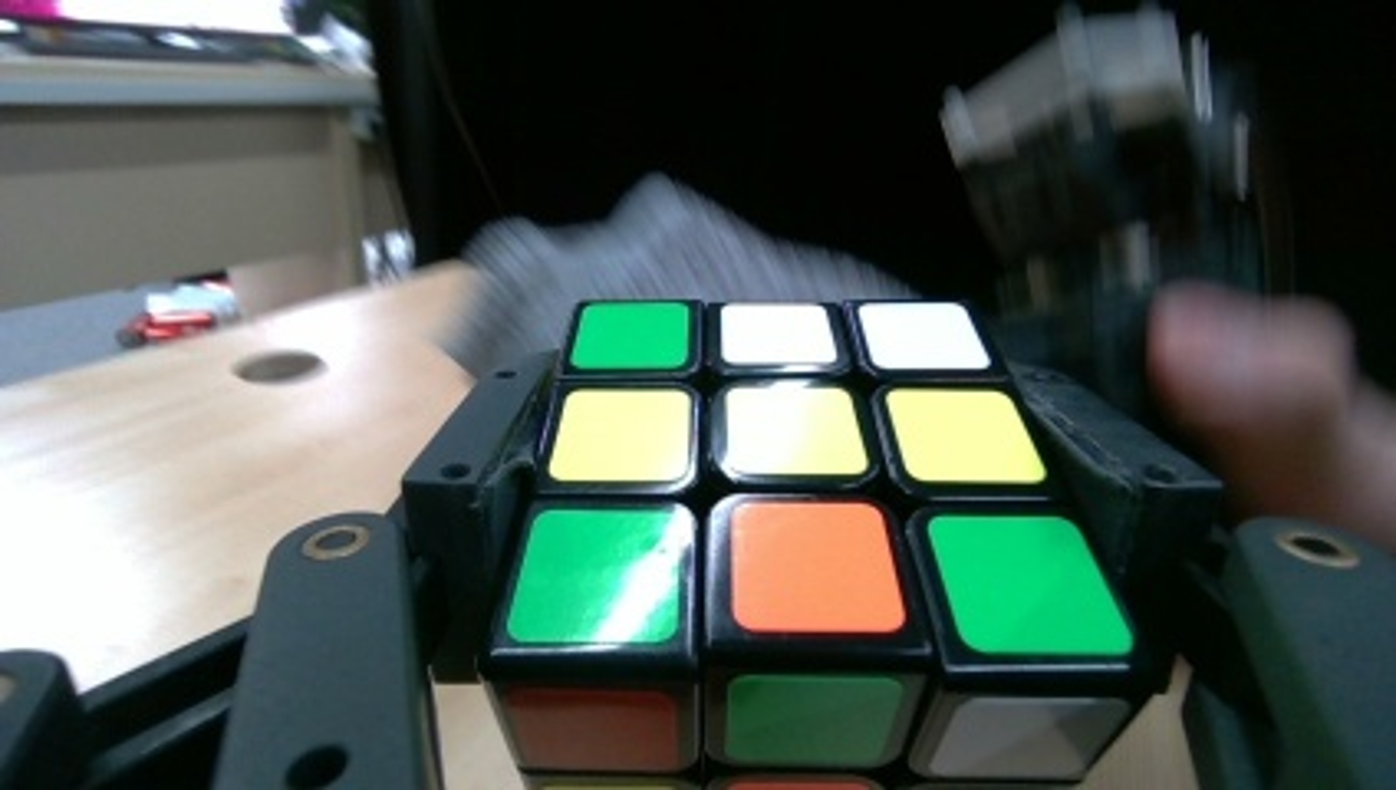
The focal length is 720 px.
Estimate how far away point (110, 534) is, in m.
0.295
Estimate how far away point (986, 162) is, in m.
0.200
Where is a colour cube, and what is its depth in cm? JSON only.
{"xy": [811, 607], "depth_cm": 6.9}
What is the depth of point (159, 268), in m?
1.444
